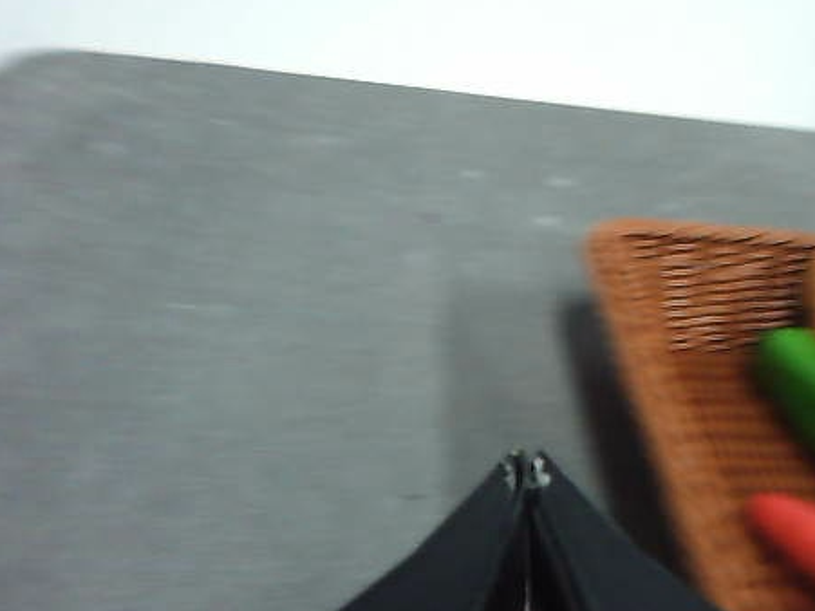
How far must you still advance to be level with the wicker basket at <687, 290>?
275 mm
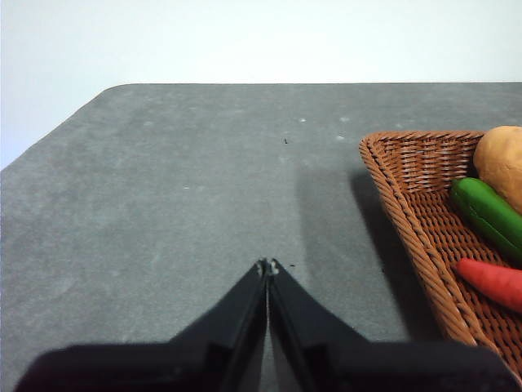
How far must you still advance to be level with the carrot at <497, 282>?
104 mm
